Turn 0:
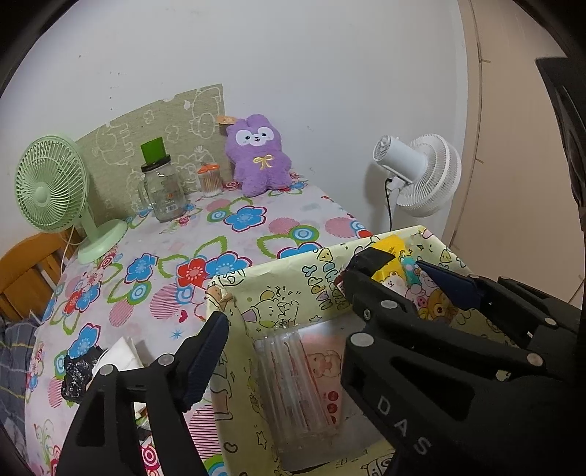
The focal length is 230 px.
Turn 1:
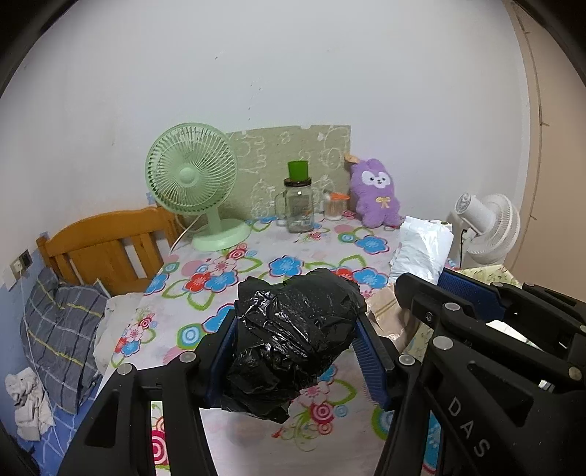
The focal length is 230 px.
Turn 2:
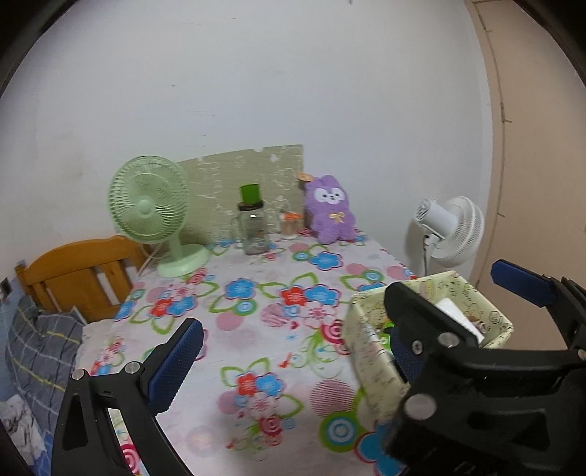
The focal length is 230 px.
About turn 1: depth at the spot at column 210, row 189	449 mm.
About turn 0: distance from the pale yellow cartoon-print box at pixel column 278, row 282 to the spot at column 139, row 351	209 mm.
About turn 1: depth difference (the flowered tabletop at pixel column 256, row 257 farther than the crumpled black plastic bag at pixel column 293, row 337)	429 mm.
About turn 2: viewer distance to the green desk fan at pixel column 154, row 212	423 mm.
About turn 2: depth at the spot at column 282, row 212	733 mm.
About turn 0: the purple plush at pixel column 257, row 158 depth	464 mm.
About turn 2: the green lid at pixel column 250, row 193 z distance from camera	558 mm.
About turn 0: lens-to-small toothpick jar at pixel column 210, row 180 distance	497 mm.
